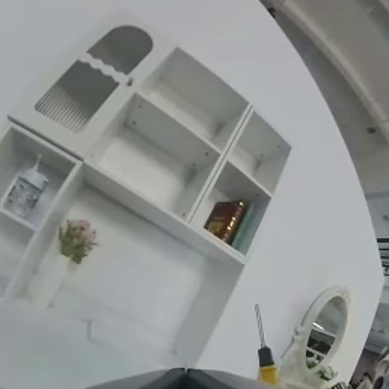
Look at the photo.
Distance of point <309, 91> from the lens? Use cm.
About 172.0 centimeters.
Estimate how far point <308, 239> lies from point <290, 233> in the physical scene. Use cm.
About 18.8 centimeters.
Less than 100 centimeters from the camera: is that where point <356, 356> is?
No.
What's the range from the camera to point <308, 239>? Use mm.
About 1379 millimeters.
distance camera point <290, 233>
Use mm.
About 1303 millimeters.
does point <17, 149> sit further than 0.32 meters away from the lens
Yes.
